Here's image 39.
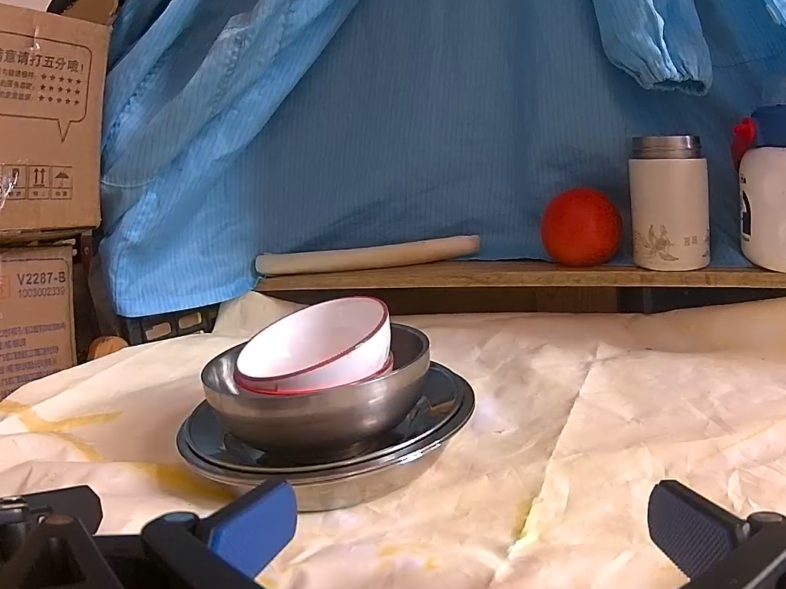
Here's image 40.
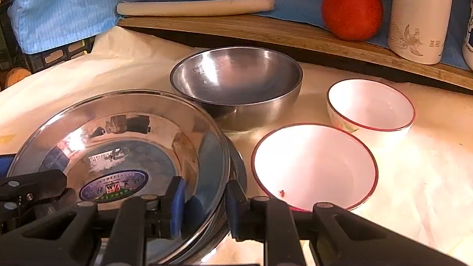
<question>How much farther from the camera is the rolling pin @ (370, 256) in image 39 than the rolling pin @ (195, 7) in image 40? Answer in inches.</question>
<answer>6.1 in</answer>
